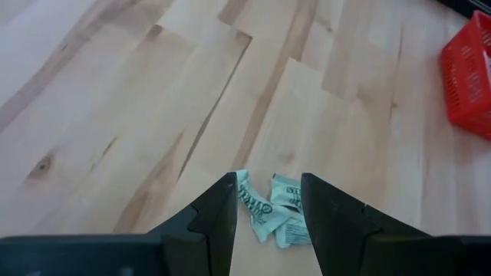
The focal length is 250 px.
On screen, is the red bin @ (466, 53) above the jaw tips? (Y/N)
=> Y
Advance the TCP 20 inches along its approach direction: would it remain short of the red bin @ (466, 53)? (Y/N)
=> N
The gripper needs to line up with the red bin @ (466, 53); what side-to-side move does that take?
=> Right: 10.3 inches
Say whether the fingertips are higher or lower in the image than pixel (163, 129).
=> Lower
